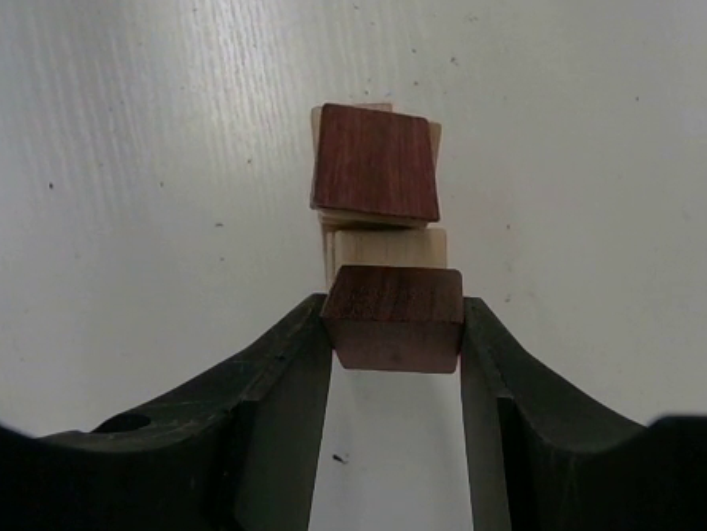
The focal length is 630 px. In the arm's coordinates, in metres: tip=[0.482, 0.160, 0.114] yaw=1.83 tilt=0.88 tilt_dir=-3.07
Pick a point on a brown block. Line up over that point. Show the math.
Brown block: at (393, 318)
Where the gripper would land: (394, 310)
Gap right in the image ≈ -0.003 m
Gap up in the image ≈ 0.001 m
Image right, in the arm's axes = (cos(yaw), sin(yaw)) = (cos(1.83), sin(1.83)) = (-0.256, 0.967)
Image up, in the arm's axes = (-sin(yaw), cos(yaw)) = (-0.967, -0.256)
Move = gap right × image right + gap up × image up = -0.003 × (-0.256, 0.967) + 0.001 × (-0.967, -0.256) = (0.000, -0.003) m
Target = tip + move = (0.482, 0.160) + (0.000, -0.003) = (0.482, 0.157) m
Length of the move = √(0.000² + (-0.003)²) = 0.003 m
Lined up already (within 0.02 m)? 0.003 < 0.02, so yes
